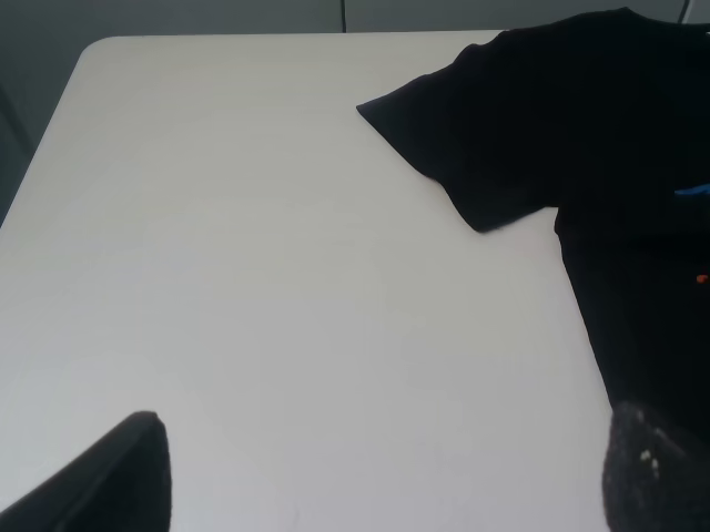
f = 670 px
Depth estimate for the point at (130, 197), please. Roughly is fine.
468 mm
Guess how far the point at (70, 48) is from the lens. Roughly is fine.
648 mm
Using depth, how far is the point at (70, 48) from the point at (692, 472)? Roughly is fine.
689 mm
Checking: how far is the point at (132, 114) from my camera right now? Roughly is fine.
525 mm
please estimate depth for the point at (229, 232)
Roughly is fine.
450 mm
